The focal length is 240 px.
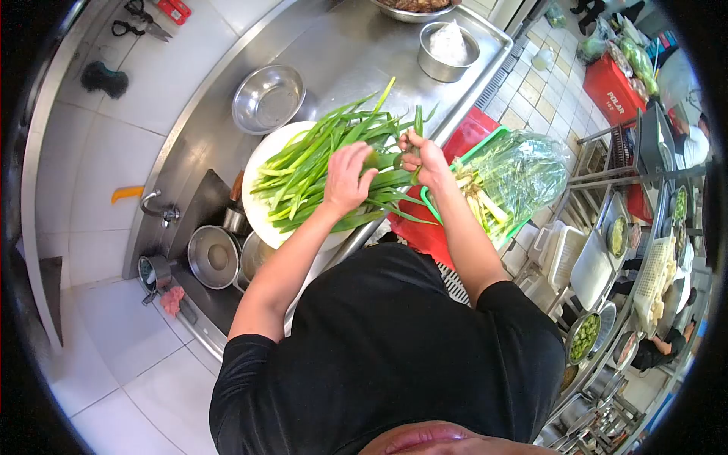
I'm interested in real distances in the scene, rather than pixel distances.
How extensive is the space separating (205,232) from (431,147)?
994 mm

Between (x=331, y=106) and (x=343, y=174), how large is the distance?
0.358m

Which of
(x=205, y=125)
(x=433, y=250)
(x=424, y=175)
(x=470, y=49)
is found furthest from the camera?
(x=433, y=250)

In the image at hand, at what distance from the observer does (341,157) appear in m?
0.459

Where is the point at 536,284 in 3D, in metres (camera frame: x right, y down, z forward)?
(0.999, 0.403, 1.044)

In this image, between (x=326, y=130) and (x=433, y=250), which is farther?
(x=433, y=250)

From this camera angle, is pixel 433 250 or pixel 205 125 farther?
pixel 433 250

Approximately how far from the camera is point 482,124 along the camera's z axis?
894mm

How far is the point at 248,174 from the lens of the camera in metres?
0.594

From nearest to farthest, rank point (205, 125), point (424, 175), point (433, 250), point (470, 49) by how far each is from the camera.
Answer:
point (424, 175)
point (470, 49)
point (205, 125)
point (433, 250)

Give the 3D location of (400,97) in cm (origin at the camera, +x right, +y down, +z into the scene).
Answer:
(11.3, -37.1, 67.0)

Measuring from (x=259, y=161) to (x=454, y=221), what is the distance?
52.0cm

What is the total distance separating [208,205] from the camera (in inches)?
34.41

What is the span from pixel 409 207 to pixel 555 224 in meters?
1.002

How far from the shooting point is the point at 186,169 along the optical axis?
0.678 meters

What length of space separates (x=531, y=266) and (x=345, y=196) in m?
1.507

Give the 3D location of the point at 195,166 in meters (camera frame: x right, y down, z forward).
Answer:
(-0.647, -0.187, 0.711)

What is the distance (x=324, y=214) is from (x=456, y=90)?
1.933 ft

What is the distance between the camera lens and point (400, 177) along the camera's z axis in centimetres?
59.4

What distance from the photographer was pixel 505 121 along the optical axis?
1413 mm

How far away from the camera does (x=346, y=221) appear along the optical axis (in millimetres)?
591

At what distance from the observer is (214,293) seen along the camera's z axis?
2.874 feet

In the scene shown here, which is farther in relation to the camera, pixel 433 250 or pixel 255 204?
pixel 433 250
